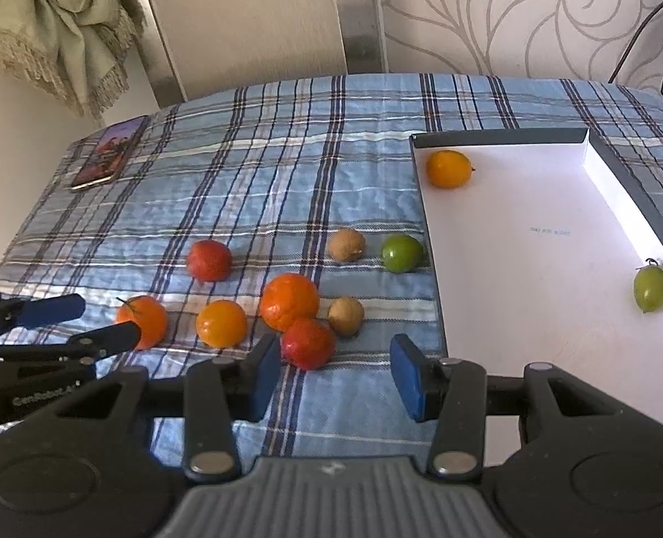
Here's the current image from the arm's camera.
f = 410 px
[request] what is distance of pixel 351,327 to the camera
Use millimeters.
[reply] 252
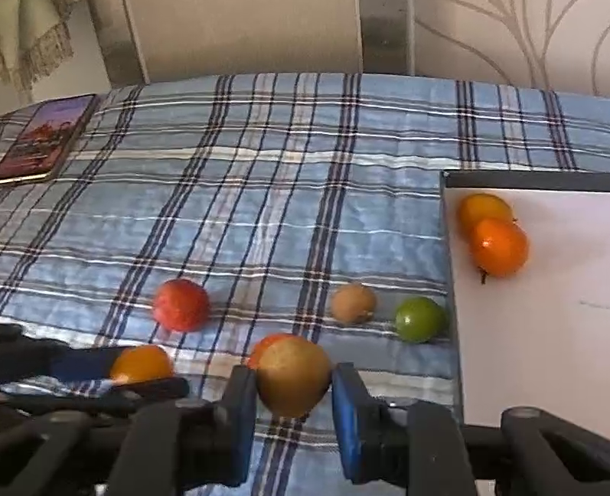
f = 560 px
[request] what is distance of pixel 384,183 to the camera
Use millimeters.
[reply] 443
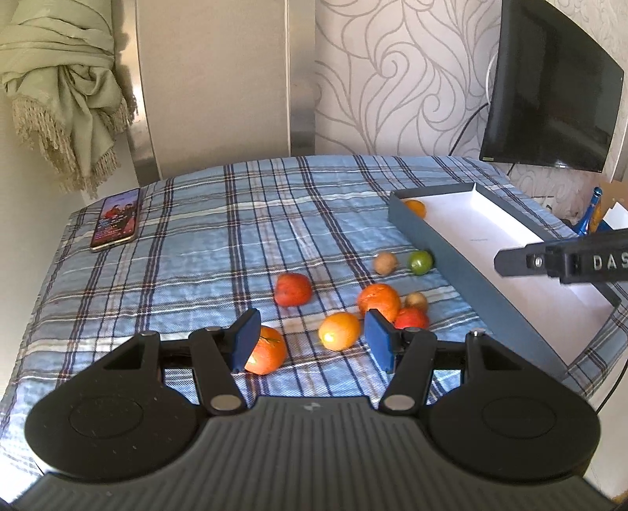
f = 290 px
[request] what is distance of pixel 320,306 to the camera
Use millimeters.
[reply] 275
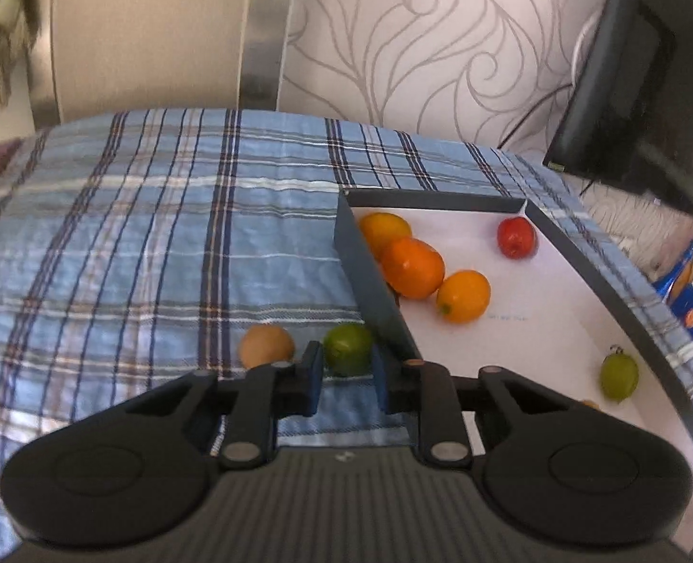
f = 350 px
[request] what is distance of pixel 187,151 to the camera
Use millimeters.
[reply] 296
